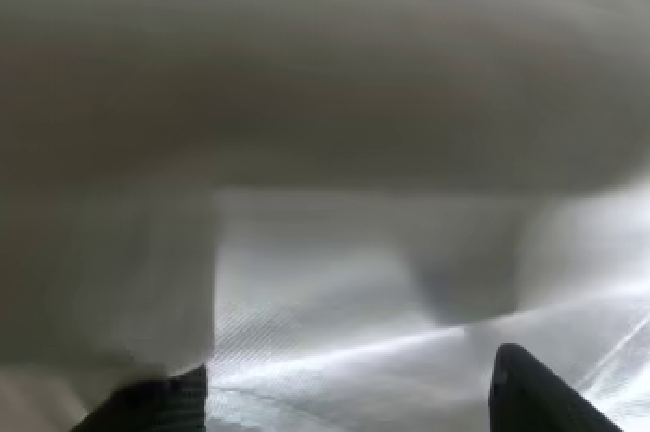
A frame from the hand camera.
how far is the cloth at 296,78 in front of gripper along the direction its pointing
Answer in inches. 0.5 in.
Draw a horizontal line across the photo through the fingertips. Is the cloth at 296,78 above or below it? Above.
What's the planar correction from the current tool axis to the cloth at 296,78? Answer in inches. Left 0.2 in, up 1.8 in.
